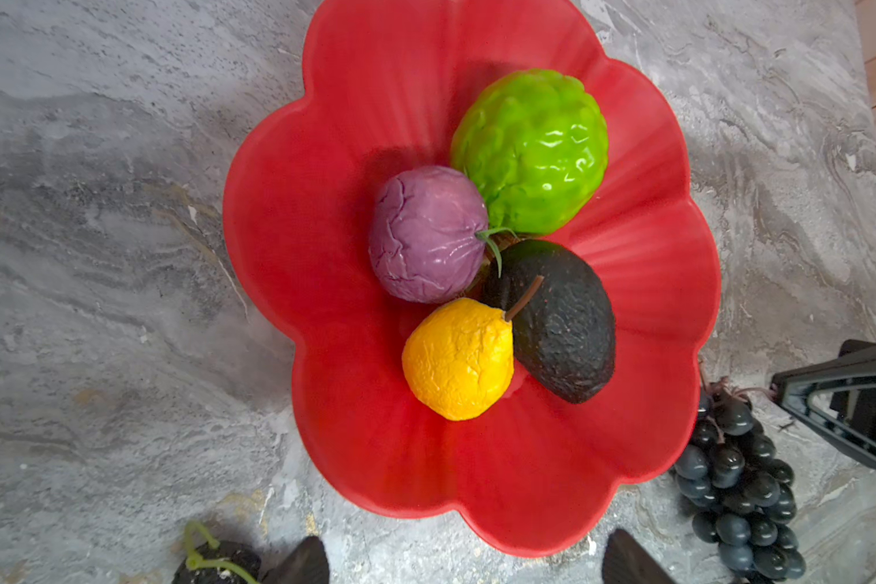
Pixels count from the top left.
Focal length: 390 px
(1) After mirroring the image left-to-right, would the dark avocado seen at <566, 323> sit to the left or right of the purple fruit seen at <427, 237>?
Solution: Left
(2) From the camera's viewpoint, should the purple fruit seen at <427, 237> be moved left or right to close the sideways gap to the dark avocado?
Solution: Right
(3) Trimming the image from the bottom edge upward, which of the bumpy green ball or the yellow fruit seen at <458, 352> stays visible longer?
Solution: The bumpy green ball
